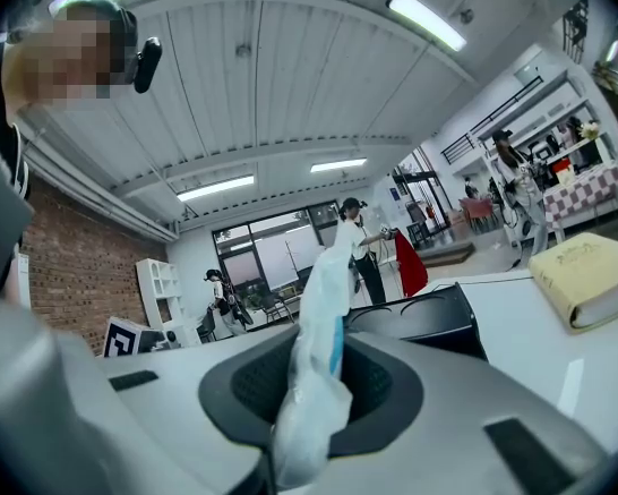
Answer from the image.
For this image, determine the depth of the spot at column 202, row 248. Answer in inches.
148.8 in
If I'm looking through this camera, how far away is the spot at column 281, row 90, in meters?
1.509 m
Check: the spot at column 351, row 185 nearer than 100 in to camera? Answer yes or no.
No
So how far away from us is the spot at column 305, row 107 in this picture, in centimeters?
185.9 cm
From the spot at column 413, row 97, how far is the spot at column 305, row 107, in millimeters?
1918 mm
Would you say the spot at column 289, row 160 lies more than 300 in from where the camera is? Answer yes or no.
No
